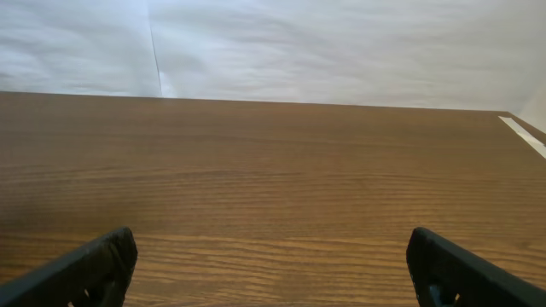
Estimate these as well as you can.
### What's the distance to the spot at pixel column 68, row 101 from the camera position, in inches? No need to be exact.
Its depth is about 23 inches.

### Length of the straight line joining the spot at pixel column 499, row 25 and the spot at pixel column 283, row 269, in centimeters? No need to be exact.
Best guess: 61 centimeters.

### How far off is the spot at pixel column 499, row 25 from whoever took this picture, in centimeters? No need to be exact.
Somewhere near 53 centimeters.

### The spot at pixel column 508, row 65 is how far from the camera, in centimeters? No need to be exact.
Around 57 centimeters.

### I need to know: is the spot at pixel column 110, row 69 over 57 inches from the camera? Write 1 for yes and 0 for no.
0

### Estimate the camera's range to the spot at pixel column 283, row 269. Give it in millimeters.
Around 277 millimeters.

